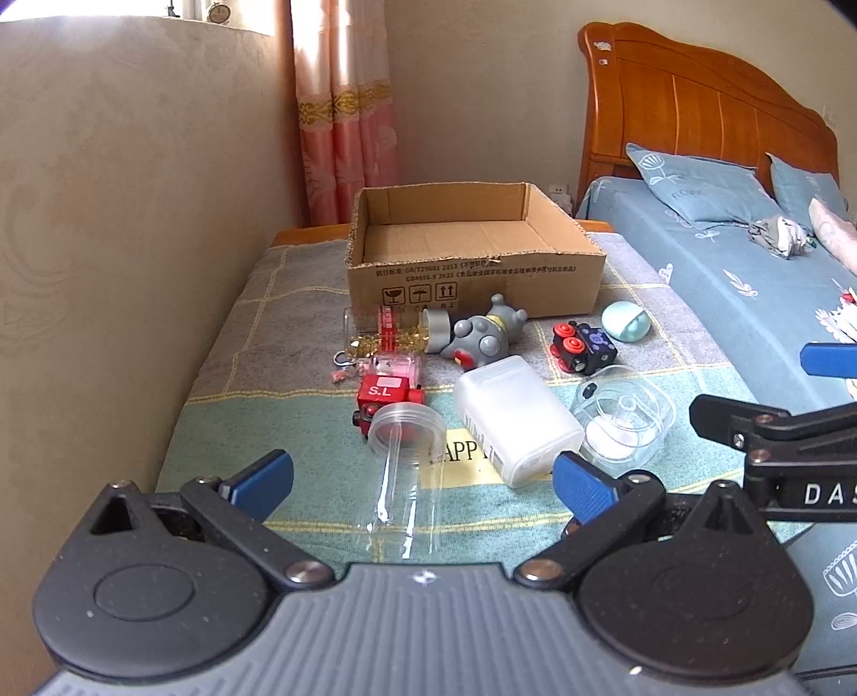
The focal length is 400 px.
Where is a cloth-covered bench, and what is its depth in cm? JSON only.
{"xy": [257, 343], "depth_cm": 38.4}
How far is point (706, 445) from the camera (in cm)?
27.6
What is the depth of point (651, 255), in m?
0.938
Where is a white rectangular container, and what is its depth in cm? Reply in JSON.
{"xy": [517, 418], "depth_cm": 26.1}
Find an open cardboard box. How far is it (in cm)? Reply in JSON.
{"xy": [472, 279], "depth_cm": 36.4}
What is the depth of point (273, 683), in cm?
3.5
